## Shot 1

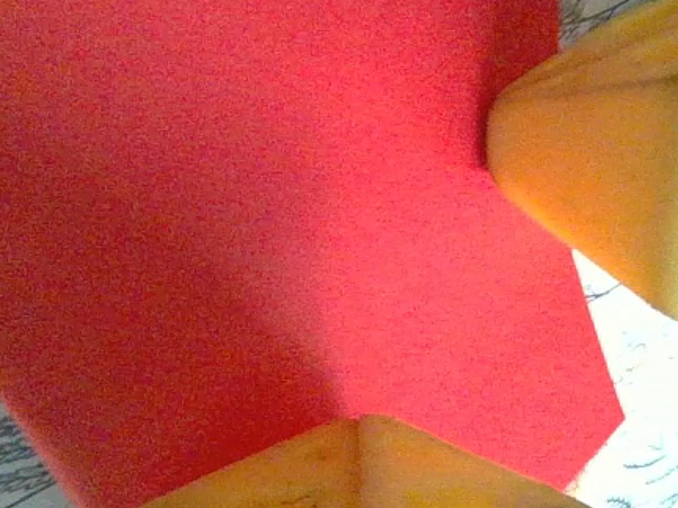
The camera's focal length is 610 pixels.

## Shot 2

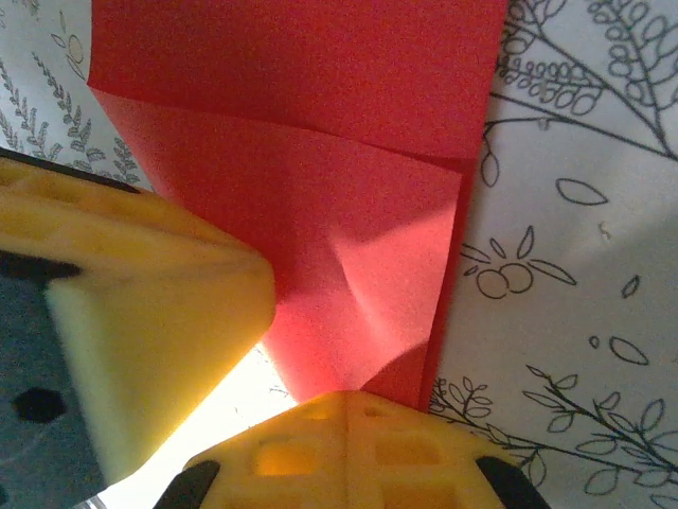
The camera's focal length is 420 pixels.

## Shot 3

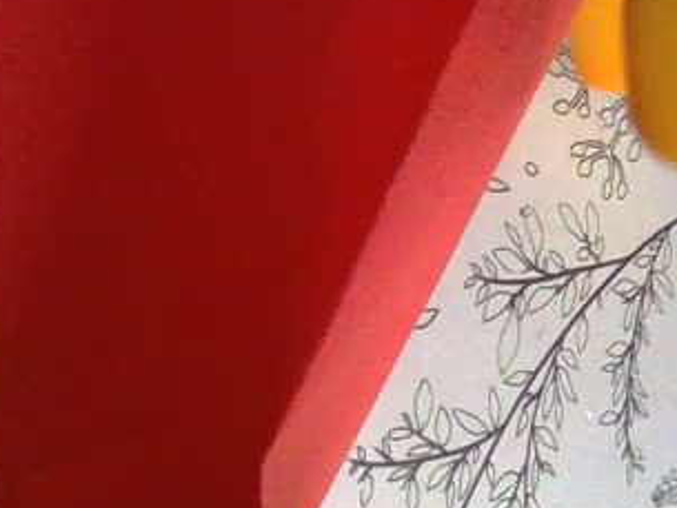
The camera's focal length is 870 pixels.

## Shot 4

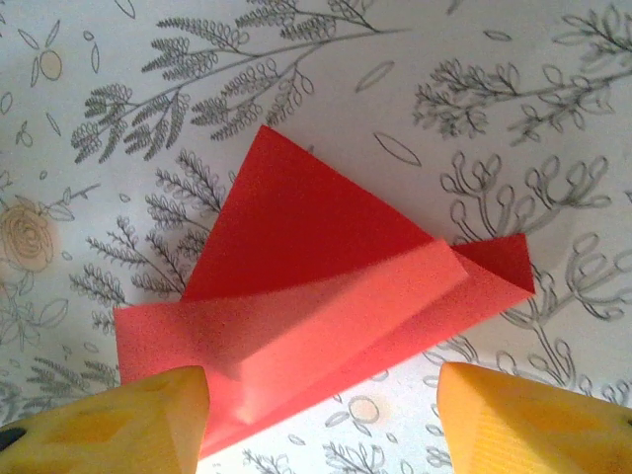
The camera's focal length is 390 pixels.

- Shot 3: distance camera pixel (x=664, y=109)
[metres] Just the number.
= 0.068
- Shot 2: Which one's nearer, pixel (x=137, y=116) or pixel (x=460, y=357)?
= pixel (x=460, y=357)
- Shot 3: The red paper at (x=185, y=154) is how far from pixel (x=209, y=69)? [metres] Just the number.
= 0.010
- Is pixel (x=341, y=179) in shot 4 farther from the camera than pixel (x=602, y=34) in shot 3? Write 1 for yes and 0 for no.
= 0
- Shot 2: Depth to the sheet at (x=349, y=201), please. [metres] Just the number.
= 0.075
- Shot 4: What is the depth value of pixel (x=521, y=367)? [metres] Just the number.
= 0.100
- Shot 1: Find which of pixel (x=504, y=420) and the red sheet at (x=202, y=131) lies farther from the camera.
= pixel (x=504, y=420)
